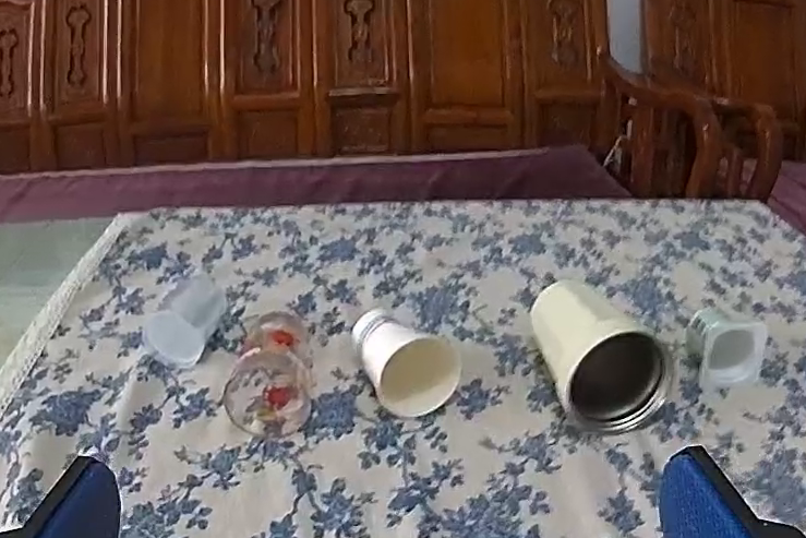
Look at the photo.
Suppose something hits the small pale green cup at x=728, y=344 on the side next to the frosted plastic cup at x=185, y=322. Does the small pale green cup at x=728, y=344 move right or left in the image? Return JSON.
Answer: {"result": "right"}
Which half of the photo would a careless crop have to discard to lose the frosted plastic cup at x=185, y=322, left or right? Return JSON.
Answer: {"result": "left"}
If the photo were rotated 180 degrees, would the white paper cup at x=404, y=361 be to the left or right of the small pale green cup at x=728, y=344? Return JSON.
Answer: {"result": "right"}
